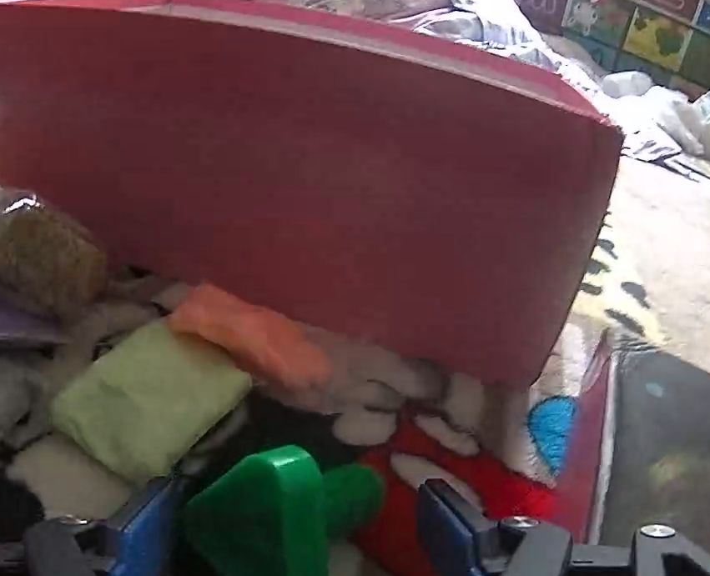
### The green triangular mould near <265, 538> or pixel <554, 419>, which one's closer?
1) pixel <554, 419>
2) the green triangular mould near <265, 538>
2

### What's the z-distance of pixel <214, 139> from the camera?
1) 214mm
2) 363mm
1

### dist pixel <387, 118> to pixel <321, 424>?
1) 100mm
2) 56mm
1

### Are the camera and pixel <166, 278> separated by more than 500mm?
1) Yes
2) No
2

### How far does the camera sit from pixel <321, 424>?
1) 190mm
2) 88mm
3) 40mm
1

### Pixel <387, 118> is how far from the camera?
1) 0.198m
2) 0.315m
1

